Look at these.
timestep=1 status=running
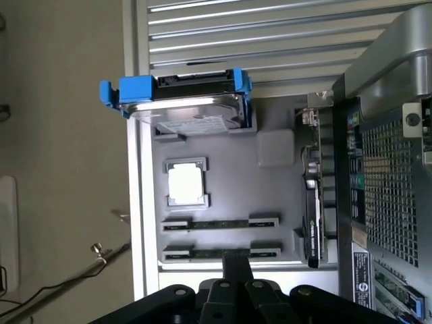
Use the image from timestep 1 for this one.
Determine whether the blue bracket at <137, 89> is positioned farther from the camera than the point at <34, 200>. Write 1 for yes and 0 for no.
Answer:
0
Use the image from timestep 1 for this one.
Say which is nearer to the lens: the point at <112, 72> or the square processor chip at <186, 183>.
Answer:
square processor chip at <186, 183>
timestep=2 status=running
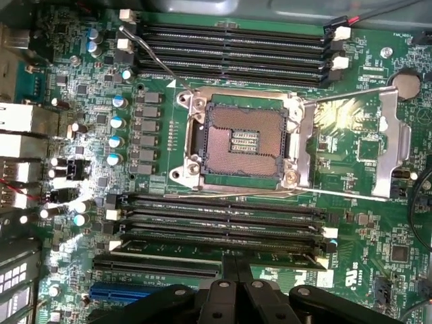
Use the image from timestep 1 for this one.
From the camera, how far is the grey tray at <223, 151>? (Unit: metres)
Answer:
0.344
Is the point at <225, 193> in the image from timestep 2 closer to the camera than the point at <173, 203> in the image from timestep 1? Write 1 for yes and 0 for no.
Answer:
1
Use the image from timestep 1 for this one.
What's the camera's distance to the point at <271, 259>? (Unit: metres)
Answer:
0.316
